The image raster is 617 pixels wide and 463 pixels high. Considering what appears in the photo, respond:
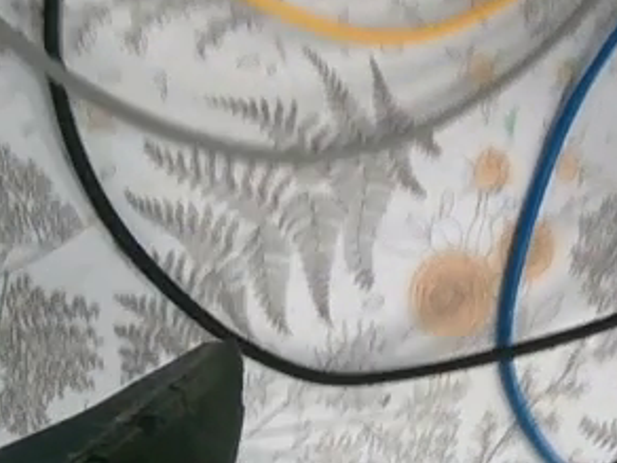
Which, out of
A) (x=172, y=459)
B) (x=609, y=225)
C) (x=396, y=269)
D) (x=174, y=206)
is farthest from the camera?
(x=609, y=225)

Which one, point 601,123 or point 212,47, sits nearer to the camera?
point 212,47

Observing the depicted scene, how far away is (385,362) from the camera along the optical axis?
0.386 meters

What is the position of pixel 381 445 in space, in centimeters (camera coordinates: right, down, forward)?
(3.2, 9.1, 38.8)

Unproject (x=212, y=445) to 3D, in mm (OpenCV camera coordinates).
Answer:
(-14, 31, 137)

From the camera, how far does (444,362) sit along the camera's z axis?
1.278ft

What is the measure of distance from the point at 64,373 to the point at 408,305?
0.449 ft

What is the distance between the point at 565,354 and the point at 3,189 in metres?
0.244

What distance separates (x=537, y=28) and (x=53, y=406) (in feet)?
0.825

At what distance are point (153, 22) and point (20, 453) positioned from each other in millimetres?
272

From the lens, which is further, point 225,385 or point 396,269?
point 396,269

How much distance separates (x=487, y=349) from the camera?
39.8cm

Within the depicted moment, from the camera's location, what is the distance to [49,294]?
350mm

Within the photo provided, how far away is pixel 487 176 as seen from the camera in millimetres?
393

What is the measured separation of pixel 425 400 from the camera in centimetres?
39.1

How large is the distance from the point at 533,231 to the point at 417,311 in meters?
0.066

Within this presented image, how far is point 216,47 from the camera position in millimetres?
360

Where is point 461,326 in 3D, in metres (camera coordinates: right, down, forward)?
(0.068, 0.042, 0.394)

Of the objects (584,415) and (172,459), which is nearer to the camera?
(172,459)

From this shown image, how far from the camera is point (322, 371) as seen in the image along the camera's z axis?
379 mm

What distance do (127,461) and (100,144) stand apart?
0.259 meters

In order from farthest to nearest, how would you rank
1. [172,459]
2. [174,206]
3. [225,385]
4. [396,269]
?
[396,269], [174,206], [225,385], [172,459]

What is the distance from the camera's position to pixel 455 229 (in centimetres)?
39.1
